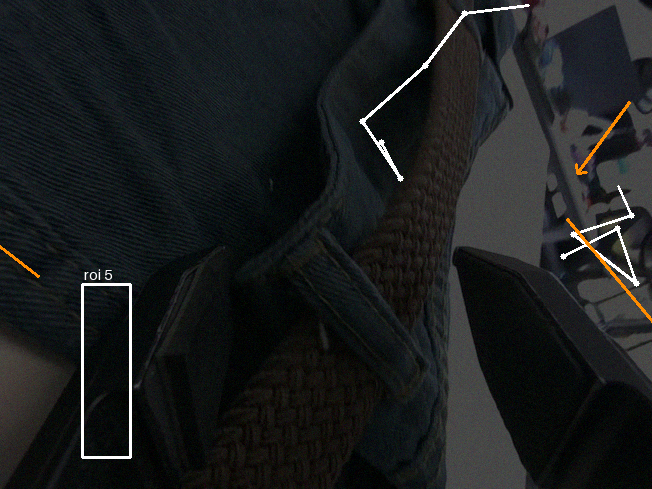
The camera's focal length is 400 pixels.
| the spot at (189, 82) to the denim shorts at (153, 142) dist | 2.2 cm |
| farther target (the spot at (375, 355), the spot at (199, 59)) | the spot at (199, 59) |
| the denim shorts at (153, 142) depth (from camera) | 8.8 cm |
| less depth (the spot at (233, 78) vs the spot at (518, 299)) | the spot at (518, 299) |
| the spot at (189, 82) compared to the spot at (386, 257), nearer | the spot at (386, 257) |
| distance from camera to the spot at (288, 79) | 13.1 cm |
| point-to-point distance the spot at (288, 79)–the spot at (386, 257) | 8.0 cm |
